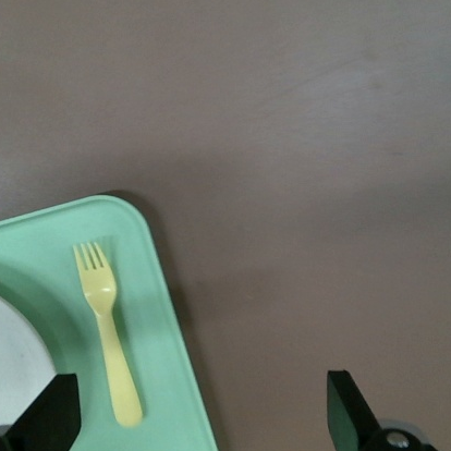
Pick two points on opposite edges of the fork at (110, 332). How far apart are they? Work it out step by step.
True size ≈ 15.6 cm
Opposite edges: (88, 243), (133, 425)
Size in the image = √((133 − 88)² + (425 − 243)²) = 187 px
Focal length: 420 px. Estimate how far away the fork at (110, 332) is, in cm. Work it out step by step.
Depth = focal length × true size ÷ size in the image = 420 × 15.6 ÷ 187 = 35.0 cm
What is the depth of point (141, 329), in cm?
33.4
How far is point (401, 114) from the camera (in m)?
0.308
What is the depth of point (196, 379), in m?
0.346
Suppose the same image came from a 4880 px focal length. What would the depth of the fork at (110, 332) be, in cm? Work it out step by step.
Depth = focal length × true size ÷ size in the image = 4880 × 15.6 ÷ 187 = 407.1 cm
